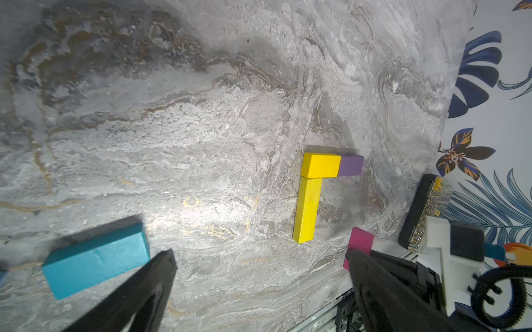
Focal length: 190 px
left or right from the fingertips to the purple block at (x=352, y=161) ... right
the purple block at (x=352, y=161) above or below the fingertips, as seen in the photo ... above
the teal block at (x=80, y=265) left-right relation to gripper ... left
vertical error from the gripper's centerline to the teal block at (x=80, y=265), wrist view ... 3.9cm down
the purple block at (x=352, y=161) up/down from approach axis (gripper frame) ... 4.4cm down
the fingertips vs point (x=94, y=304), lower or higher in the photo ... higher
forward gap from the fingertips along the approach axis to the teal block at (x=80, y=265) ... 2.5cm
